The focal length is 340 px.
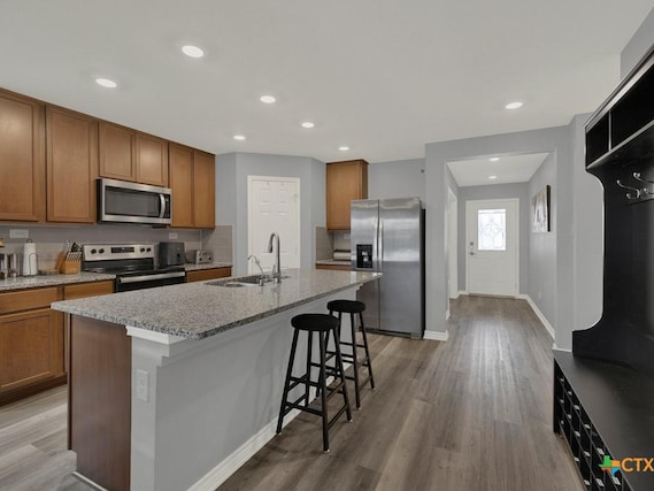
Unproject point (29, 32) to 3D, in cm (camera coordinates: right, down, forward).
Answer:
(-172, -123, 199)

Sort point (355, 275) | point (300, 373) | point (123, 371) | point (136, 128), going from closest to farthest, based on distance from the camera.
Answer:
1. point (123, 371)
2. point (300, 373)
3. point (355, 275)
4. point (136, 128)

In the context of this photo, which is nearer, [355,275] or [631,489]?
[631,489]

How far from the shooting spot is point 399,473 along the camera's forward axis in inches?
70.0

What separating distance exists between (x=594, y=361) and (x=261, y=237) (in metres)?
3.76

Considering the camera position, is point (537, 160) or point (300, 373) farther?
point (537, 160)

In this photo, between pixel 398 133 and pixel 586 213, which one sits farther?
pixel 398 133

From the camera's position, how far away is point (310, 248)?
15.9 feet

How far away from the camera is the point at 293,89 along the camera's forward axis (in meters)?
2.70

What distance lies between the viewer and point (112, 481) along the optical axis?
5.21 ft

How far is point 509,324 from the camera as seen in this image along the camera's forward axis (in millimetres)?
4776

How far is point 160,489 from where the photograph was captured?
143cm

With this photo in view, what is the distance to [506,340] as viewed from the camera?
159 inches

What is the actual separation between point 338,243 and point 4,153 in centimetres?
394

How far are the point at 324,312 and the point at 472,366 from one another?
164 centimetres

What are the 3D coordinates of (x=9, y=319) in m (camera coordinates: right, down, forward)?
(-2.31, 0.54, 2.51)

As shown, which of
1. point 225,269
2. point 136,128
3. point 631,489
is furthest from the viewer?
point 225,269

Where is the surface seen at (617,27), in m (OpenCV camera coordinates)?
(1.66, -1.25, 1.87)

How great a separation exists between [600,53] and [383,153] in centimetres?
274

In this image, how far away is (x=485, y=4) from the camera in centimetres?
171

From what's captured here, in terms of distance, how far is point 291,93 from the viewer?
2.78m

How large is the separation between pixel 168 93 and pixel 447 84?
2244 mm

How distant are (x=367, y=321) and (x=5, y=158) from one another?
3947mm
